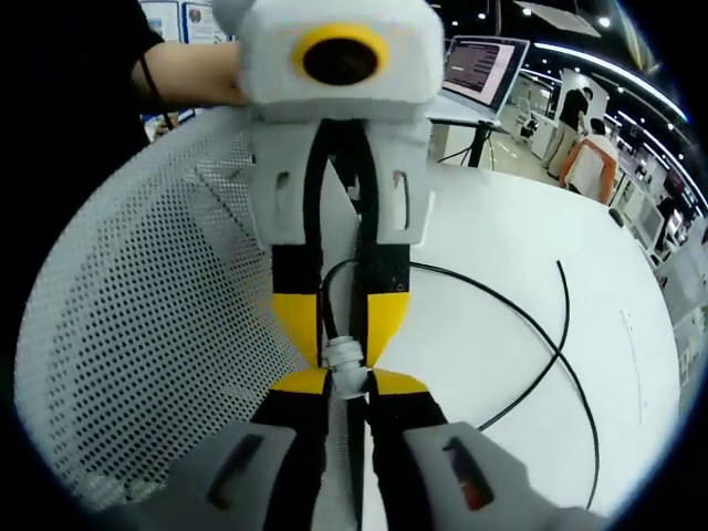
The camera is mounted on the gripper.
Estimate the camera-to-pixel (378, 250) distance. roughly 106 mm
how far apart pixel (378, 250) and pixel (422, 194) roughly 33 mm
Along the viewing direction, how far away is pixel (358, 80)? roughly 59 mm
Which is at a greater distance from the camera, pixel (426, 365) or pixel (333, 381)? pixel (426, 365)
